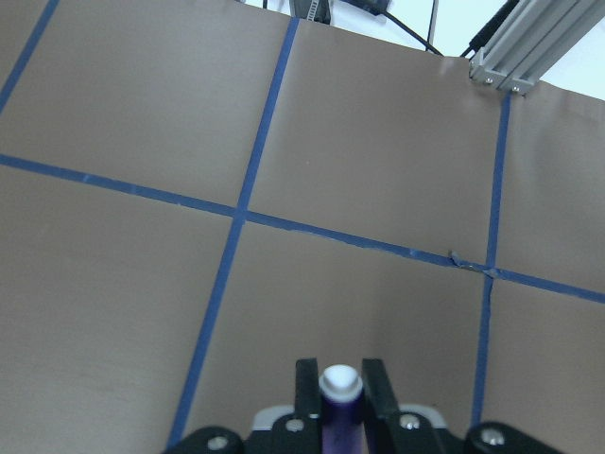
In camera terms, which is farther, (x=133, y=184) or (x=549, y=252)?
(x=549, y=252)

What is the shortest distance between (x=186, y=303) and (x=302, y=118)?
0.21 metres

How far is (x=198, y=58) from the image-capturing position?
44.9 cm

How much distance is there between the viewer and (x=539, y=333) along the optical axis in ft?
1.36

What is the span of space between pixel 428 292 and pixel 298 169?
17.0 centimetres

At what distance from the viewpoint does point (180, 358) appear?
14.18 inches

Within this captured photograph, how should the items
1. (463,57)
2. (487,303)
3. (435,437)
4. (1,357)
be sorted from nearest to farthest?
(435,437) < (1,357) < (487,303) < (463,57)

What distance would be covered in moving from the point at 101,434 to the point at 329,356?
18.9 cm

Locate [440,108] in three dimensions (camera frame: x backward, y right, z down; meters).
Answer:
(-0.473, 0.146, -0.130)

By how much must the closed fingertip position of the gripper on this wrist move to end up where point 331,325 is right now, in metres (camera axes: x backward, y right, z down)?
(-0.227, 0.011, 0.028)

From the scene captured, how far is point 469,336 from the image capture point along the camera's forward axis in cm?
40.2

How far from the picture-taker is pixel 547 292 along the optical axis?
16.82 inches

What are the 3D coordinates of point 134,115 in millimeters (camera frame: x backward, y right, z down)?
(-419, -163, -108)

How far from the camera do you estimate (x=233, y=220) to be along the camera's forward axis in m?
0.40

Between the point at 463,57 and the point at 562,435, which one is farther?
the point at 463,57

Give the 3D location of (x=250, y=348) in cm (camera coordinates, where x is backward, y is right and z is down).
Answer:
(-37.1, -4.6, 10.1)

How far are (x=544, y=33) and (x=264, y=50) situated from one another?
0.28 m

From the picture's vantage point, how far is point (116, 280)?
372 millimetres

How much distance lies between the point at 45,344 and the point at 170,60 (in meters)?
0.29

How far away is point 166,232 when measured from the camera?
39.0 centimetres

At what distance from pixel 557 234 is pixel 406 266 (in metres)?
0.17

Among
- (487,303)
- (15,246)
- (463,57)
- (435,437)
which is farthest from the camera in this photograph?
(463,57)

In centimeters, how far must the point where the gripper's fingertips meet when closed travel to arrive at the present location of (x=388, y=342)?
24.2

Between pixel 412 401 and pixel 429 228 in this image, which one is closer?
pixel 412 401

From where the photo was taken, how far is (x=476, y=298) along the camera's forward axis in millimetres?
415

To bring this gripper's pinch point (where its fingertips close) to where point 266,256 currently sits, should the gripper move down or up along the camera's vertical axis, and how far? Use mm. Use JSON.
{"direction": "up", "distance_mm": 32}

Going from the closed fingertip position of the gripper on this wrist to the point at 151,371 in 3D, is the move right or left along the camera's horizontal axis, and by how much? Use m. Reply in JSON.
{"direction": "left", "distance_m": 0.136}
